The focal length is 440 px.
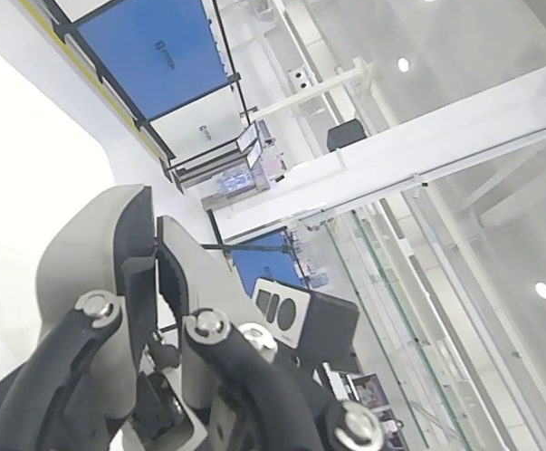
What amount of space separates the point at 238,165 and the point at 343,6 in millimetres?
2432

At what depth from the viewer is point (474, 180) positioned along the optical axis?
497.6 cm

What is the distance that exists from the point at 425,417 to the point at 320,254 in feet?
7.36

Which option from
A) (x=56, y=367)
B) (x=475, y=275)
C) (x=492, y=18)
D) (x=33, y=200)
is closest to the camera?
(x=56, y=367)

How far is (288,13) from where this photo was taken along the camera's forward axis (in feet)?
18.14

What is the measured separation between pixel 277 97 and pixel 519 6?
2386 millimetres

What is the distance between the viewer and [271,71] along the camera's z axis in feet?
17.35

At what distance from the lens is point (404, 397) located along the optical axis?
5.65 m

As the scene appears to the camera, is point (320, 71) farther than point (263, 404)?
Yes

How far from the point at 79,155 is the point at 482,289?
529.6 cm

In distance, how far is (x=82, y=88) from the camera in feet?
7.91

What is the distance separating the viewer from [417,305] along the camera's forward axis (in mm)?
5757

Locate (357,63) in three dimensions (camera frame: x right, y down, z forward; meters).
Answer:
(0.922, -1.866, 5.207)

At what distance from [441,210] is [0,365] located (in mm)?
5421

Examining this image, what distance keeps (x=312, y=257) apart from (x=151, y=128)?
2.90 meters

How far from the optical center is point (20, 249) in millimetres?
366

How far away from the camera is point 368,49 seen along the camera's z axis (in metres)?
5.30

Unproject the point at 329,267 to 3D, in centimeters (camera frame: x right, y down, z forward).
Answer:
(66.8, 53.6, 574.7)

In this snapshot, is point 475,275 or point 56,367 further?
point 475,275

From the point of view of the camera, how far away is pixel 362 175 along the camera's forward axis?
3.92 meters

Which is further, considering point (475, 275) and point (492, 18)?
point (475, 275)

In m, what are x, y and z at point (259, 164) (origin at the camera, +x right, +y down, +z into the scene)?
(-0.151, -0.641, 4.497)

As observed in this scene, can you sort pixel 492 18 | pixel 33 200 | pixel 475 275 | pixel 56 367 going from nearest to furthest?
1. pixel 56 367
2. pixel 33 200
3. pixel 492 18
4. pixel 475 275
